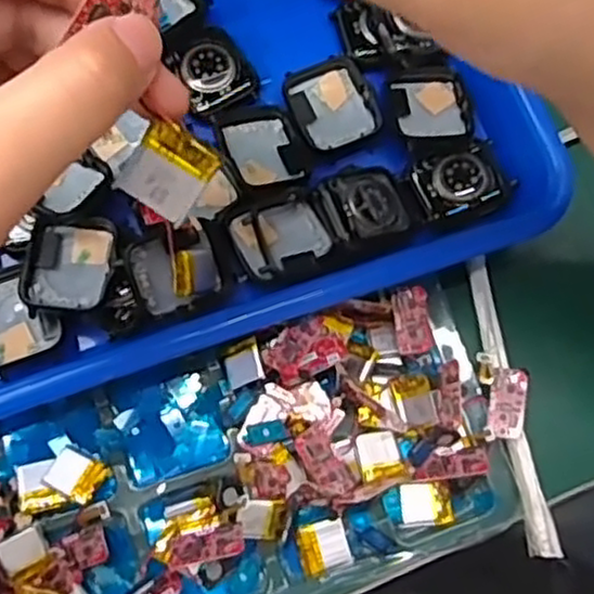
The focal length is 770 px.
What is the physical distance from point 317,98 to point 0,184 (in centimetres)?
23.3

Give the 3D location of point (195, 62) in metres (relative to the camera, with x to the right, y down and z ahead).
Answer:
(-0.046, -0.106, 0.344)

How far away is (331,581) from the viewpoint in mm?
309

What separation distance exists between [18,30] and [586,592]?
405 mm

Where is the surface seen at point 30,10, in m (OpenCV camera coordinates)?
(-0.060, -0.065, 0.171)

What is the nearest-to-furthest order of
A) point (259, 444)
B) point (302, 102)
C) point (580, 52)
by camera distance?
point (580, 52), point (259, 444), point (302, 102)

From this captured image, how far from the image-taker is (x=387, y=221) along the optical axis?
1.090ft

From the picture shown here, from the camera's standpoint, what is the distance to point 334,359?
314mm

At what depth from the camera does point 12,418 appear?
31.7 centimetres

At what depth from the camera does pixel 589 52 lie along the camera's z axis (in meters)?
0.18

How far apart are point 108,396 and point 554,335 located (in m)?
0.21

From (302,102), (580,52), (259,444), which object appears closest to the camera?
(580,52)

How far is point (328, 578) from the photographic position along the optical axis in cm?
31.1

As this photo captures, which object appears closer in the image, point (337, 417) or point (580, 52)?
point (580, 52)

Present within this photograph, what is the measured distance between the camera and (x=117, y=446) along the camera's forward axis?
319mm

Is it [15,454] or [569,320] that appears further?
[569,320]

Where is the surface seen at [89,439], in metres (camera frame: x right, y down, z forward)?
(-0.088, 0.060, 0.321)

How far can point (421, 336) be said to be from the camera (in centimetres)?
32.7

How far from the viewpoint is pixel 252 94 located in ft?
1.14

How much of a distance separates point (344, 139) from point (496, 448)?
0.15 metres

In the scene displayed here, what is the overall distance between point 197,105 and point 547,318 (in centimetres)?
19.3

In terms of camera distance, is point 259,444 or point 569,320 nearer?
point 259,444
